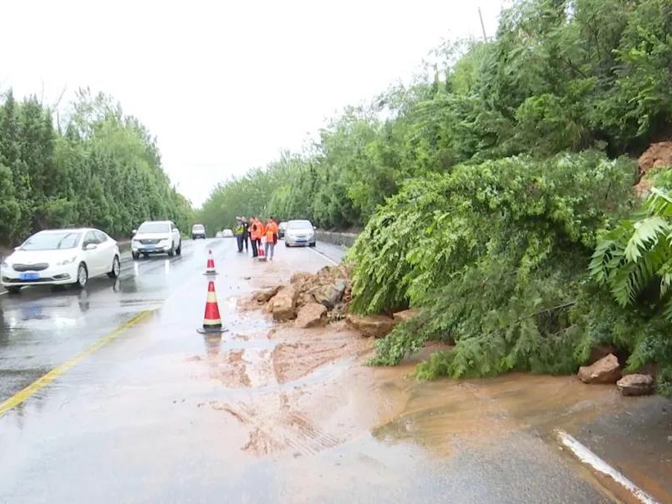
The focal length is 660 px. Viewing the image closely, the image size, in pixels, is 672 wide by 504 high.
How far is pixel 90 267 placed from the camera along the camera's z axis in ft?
57.9

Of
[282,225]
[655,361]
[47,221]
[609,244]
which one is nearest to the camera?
[609,244]

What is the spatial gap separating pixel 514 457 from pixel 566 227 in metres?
2.22

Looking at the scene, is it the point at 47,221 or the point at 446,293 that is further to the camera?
the point at 47,221

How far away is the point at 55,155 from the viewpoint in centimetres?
3070

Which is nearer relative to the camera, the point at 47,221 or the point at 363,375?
the point at 363,375

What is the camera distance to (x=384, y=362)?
7200mm

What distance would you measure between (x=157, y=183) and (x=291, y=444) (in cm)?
7238

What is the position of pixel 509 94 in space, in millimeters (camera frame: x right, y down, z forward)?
(3793, -3437, 14195)

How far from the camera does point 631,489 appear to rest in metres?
3.76

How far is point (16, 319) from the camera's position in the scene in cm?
1190

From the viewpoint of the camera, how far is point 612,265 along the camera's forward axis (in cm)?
415

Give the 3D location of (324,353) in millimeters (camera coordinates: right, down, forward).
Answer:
(-140, 1263, 8191)

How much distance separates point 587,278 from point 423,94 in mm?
29121

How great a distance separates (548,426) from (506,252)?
2.08m

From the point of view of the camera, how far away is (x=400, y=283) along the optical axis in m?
9.03

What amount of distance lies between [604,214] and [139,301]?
411 inches

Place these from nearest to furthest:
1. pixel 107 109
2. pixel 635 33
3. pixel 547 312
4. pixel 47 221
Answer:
1. pixel 547 312
2. pixel 635 33
3. pixel 47 221
4. pixel 107 109

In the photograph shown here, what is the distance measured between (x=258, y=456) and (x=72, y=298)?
1126 cm

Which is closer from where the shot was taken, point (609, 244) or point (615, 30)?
point (609, 244)

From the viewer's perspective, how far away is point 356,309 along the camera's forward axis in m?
9.91

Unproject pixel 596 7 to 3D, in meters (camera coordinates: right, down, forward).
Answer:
(5.17, -4.85, 12.79)

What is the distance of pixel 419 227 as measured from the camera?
828 centimetres
